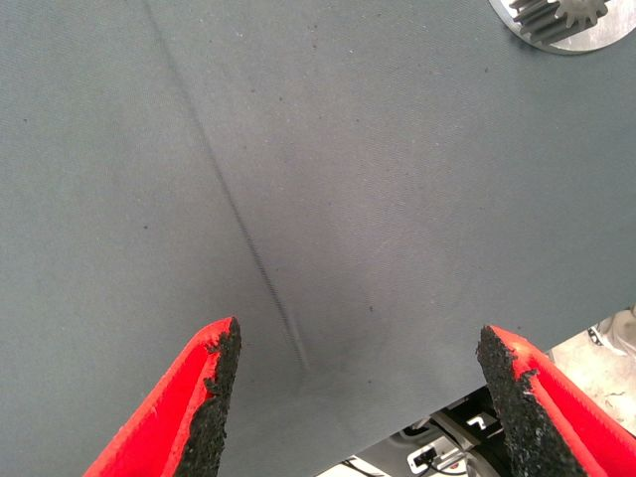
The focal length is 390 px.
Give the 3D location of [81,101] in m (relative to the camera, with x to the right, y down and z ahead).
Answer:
(-0.114, -0.066, 0.179)

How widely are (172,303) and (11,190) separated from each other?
90 mm

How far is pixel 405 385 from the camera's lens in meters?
0.240

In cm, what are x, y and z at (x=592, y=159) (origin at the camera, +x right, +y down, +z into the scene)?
(17.4, -5.4, 24.9)

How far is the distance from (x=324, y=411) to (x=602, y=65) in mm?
276

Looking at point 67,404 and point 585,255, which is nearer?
point 67,404

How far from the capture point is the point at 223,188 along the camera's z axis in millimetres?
199

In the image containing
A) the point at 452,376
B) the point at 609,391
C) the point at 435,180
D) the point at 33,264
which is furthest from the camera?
the point at 609,391

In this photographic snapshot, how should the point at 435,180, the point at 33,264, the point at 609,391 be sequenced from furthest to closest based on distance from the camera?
the point at 609,391, the point at 435,180, the point at 33,264

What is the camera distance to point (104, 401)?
20.0 centimetres

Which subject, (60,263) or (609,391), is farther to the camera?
(609,391)

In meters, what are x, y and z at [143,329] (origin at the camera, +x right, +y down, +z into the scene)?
(-0.094, 0.045, 0.200)

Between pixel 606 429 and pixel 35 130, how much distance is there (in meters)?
0.229

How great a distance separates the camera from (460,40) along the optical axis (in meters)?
0.218

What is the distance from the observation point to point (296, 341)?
220 mm

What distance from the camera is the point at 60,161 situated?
0.181 meters

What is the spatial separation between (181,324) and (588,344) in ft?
4.866

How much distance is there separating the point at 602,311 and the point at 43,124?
351 millimetres

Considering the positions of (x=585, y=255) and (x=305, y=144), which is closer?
(x=305, y=144)

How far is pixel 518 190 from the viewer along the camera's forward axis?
9.44 inches

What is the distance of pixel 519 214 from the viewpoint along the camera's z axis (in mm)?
242

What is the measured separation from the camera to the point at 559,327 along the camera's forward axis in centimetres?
26.0
